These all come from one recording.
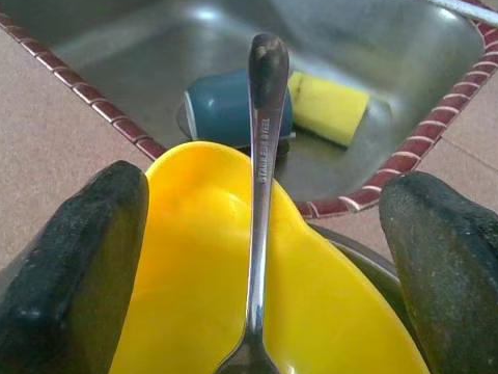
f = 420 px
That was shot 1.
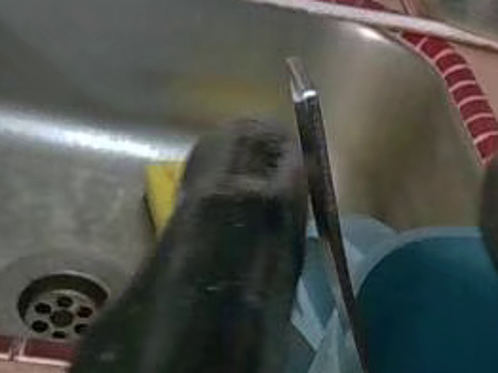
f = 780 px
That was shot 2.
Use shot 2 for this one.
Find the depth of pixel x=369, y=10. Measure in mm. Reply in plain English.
Pixel x=369, y=10 is at a depth of 507 mm.

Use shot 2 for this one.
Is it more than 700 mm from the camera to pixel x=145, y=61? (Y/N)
N

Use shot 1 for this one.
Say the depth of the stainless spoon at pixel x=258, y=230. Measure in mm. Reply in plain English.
The photo places the stainless spoon at pixel x=258, y=230 at a depth of 133 mm.

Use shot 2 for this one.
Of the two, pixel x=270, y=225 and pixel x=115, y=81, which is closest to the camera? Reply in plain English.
Looking at pixel x=270, y=225 and pixel x=115, y=81, the camera sits closer to pixel x=270, y=225.

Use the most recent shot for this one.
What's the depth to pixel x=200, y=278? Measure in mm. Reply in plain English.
The range from the camera to pixel x=200, y=278 is 70 mm.

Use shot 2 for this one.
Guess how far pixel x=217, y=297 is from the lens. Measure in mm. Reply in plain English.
The distance from the camera to pixel x=217, y=297 comes out to 68 mm.

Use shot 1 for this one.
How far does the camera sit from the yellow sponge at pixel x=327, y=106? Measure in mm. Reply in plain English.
The camera is separated from the yellow sponge at pixel x=327, y=106 by 470 mm.

